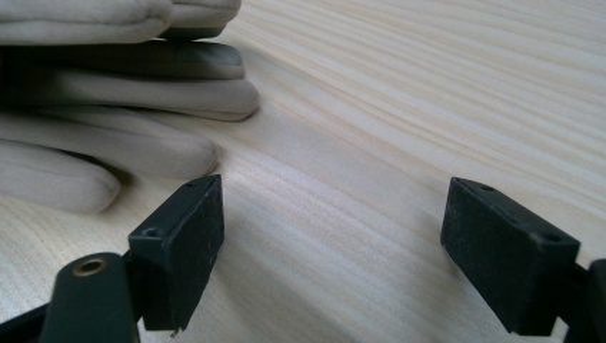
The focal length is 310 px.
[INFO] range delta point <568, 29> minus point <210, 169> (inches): 1.7
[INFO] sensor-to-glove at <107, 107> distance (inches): 4.7
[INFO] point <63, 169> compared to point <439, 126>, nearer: point <63, 169>
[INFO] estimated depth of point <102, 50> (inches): 3.9
